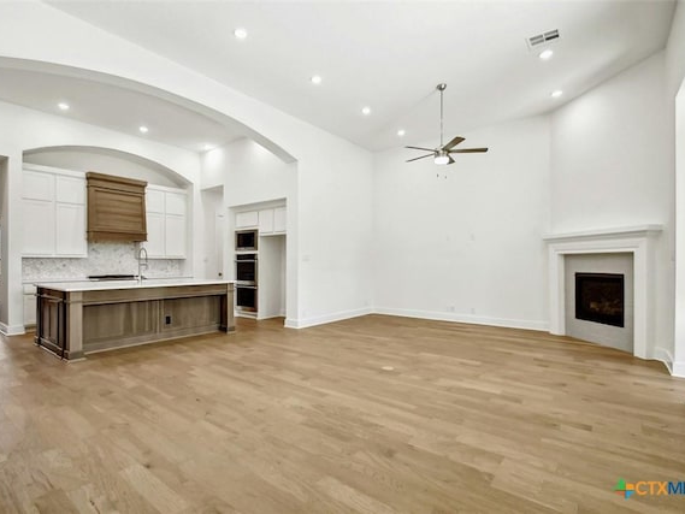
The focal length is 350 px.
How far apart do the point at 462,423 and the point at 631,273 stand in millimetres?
3783

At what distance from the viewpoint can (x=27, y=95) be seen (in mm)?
5395

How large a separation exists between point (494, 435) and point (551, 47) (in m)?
4.24

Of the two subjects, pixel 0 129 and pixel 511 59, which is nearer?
pixel 511 59

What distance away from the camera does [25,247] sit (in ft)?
19.8

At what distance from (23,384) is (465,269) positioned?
21.5 feet

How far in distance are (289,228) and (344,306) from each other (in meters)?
2.09

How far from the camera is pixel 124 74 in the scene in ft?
13.1

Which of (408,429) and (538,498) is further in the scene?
(408,429)

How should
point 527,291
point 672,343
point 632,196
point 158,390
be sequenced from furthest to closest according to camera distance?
point 527,291
point 632,196
point 672,343
point 158,390

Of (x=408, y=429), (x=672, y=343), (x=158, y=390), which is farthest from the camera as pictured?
(x=672, y=343)

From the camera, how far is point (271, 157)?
6956mm

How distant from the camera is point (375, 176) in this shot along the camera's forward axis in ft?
26.9

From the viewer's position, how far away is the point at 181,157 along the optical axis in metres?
8.15

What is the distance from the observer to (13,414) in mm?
2581

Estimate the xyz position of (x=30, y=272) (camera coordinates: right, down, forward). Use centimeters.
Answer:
(-570, 29, 625)

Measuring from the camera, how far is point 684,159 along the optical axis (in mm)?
3798

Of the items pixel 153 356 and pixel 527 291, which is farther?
pixel 527 291

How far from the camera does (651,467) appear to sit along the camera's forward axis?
2.02 metres

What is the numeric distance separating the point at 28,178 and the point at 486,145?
27.2ft

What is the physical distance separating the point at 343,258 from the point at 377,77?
3521 millimetres

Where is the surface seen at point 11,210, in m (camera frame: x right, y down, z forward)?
(-5.43, -0.77, 5.61)

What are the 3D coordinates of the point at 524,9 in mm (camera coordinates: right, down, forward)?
(1781, -2436, 3524)
